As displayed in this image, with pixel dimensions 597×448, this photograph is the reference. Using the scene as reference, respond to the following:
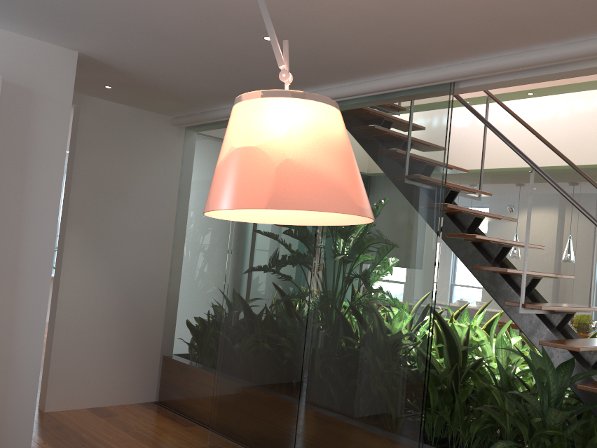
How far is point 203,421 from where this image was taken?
182 inches

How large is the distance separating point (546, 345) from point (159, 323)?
127 inches

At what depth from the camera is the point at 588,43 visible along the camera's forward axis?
101 inches

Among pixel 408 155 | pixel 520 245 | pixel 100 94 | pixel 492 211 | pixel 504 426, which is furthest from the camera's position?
pixel 492 211

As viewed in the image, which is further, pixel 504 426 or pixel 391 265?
pixel 391 265

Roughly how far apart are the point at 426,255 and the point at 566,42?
1207 millimetres

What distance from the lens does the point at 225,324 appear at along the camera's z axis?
4.47m

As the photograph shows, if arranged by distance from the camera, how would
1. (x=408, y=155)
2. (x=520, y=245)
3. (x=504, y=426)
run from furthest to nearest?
1. (x=520, y=245)
2. (x=408, y=155)
3. (x=504, y=426)

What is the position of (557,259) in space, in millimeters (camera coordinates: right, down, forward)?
(2201, 298, 5210)

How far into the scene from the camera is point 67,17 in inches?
120

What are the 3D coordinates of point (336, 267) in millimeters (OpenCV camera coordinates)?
(228, 259, 3693)

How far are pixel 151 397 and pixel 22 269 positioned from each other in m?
2.09

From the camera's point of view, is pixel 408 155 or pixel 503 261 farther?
pixel 503 261

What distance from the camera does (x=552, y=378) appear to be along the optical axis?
113 inches

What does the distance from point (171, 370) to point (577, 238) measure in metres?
3.50

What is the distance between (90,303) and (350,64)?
2785 mm

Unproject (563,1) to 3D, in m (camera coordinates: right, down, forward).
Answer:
(0.98, -0.83, 2.27)

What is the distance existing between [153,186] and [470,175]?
9.73 feet

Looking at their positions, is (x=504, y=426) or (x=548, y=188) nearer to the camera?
(x=504, y=426)

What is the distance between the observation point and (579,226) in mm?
5097

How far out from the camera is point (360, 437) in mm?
3415

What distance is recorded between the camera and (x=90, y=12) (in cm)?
293

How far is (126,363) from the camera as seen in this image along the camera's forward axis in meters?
4.98
